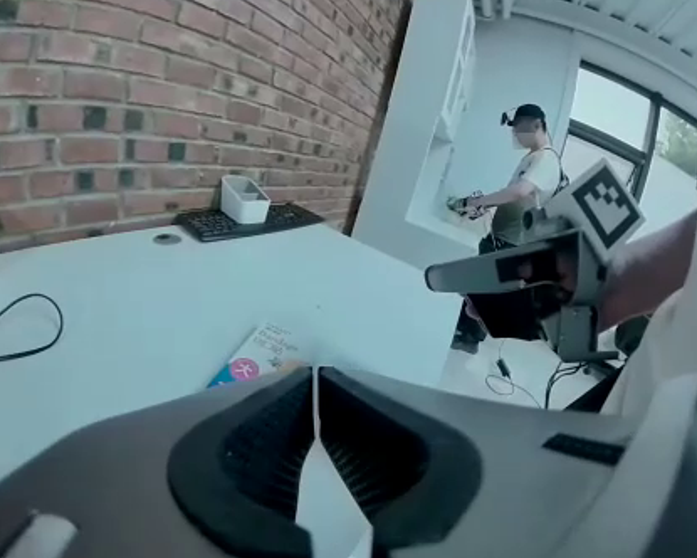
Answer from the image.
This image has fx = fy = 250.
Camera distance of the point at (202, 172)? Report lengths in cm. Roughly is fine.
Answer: 52 cm
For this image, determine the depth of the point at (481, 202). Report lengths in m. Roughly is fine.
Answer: 1.37 m
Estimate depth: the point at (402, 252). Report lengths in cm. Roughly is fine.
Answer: 125 cm
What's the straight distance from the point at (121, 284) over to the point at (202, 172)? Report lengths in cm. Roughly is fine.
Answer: 36 cm
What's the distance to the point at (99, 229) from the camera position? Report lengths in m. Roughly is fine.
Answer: 0.36 m
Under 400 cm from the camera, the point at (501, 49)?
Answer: Yes
